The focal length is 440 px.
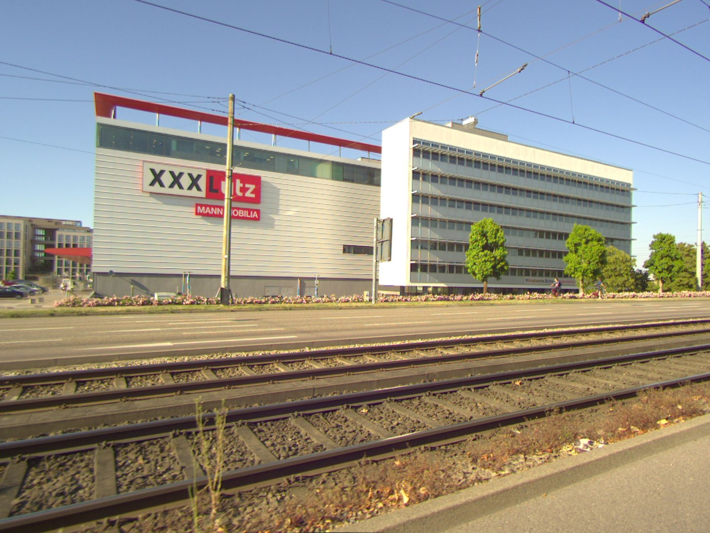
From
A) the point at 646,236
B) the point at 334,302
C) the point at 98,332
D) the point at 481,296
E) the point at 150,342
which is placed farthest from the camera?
the point at 646,236

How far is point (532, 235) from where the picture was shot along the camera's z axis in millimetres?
81193

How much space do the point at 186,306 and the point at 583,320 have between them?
17750 mm

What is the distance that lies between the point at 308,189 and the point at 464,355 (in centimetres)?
7108

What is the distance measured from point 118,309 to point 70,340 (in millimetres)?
11629

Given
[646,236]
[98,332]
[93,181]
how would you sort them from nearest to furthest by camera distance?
[98,332]
[646,236]
[93,181]

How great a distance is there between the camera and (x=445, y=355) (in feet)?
27.8

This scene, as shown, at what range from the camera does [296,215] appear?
76.2 m

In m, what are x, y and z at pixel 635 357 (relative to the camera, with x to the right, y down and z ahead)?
(5.63, 1.76, 8.98)

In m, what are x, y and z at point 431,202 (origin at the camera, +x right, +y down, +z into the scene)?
(11.96, -9.72, 69.45)

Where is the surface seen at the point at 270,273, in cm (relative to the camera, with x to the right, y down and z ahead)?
(-1444, 118, 7400)

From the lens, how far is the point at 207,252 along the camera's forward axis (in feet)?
225

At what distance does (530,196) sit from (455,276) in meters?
22.6

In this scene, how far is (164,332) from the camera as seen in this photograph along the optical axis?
1134cm

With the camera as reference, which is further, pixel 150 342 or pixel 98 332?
pixel 98 332

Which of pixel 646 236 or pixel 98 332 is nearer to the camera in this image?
pixel 98 332

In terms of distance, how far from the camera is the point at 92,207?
60.7 meters

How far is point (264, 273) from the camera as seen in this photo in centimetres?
7345

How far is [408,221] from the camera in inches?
2647

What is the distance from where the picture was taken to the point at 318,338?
33.5 ft

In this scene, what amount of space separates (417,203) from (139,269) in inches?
1693

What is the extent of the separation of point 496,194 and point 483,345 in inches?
2793

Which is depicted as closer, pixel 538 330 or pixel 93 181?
pixel 538 330
